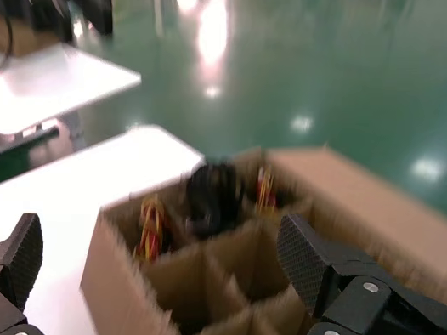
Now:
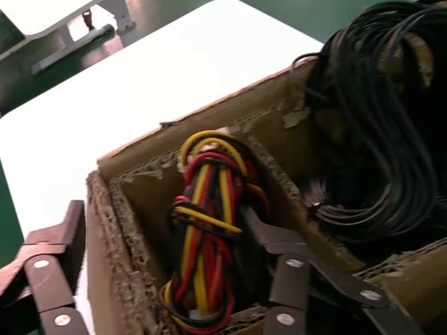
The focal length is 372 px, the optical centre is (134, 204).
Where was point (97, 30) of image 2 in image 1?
[43, 130]
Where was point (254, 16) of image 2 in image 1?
[171, 143]
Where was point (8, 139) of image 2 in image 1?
out of view
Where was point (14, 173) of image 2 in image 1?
out of view
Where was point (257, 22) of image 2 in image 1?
[172, 147]
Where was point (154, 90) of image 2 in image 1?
[103, 184]
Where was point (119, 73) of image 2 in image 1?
[77, 170]
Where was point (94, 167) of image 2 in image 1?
[60, 232]
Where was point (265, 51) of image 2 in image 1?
[177, 166]
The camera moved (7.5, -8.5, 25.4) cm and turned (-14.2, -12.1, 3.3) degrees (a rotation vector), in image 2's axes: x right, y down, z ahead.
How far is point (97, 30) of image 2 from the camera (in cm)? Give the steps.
In image 1: (43, 130)
Lens distortion: small
Corrected for the turn = (43, 130) rotated by (14.2, 12.1, -3.3) degrees = (113, 34)
Disparity in x = 113 - 97 = 16 px
Pixels from centre = 113 - 134 = -21 px
Depth = (focal length * move right - pixels from centre * move ahead) / disparity = (372 * 7.5 - (-21) * 25.4) / 16 = (2790 - (-533.4)) / 16 = 3323.4 / 16 = 207.7 cm
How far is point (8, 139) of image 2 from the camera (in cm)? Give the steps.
In image 1: out of view, so can't triangulate
Depth by eye ~ 72.0 cm
